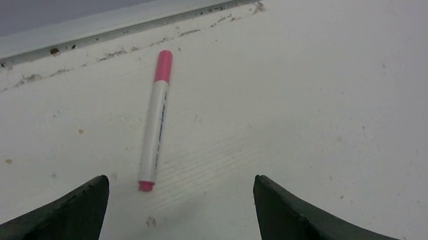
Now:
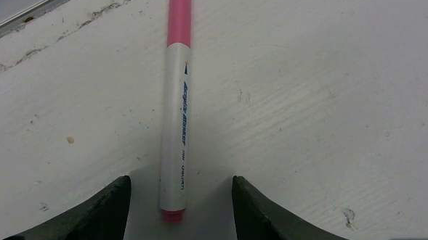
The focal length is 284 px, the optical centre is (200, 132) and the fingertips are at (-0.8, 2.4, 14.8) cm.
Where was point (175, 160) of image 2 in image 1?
[152, 151]
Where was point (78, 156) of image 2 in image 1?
[85, 142]
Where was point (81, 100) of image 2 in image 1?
[92, 106]
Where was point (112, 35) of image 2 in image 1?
[119, 69]
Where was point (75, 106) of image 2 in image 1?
[87, 110]
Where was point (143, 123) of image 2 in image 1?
[133, 127]
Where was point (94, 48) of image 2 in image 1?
[106, 75]
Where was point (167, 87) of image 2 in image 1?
[151, 106]
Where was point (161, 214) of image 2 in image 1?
[139, 184]
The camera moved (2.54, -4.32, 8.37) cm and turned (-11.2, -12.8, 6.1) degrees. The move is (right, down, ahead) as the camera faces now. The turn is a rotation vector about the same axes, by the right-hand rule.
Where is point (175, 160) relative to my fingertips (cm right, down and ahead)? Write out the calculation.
In image 1: (152, 151)
Lens distortion: small
Corrected for the turn = (152, 151) rotated by (11.2, 12.8, -6.1) degrees = (215, 97)
Parallax in y = 97 − 160 = -63 px
Pixels from centre = 97 − 132 = -35 px
Depth = (focal length × move down − pixels from centre × move ahead) / parallax = (284 × (-4.32) − (-35) × 8.37) / (-63) = (-1226.88 − (-292.95)) / (-63) = -933.93 / (-63) = 14.8 cm
Right of the camera = (x − centre x) × depth / focal length = (175 − 200) × 14.8 / 284 = -1.3 cm
Down from the camera = (y − centre y) × depth / focal length = (160 − 132) × 14.8 / 284 = 1.5 cm
Offset = (right, down, depth) − fingertips = (-1.3, 1.5, 14.8) − (-0.8, 2.4, 14.8) = (-0.5, -0.9, 0.0) cm
Between the fingers? maybe
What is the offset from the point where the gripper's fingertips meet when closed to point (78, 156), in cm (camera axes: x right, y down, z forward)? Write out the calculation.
In image 1: (85, 142)
Lens distortion: small
Corrected for the turn = (85, 142) rotated by (11.2, 12.8, -6.1) degrees = (152, 95)
Parallax in x = 152 − 78 = 74 px
Pixels from centre = 152 − 200 = -48 px
Depth = (focal length × move right − pixels from centre × move ahead) / parallax = (284 × 2.54 − (-48) × 8.37) / 74 = (721.36 − (-401.76)) / 74 = 1123.12 / 74 = 15.2 cm
Right of the camera = (x − centre x) × depth / focal length = (78 − 200) × 15.2 / 284 = -6.5 cm
Down from the camera = (y − centre y) × depth / focal length = (156 − 132) × 15.2 / 284 = 1.3 cm
Offset = (right, down, depth) − fingertips = (-6.5, 1.3, 15.2) − (-0.8, 2.4, 14.8) = (-5.7, -1.1, 0.4) cm
Between the fingers? no
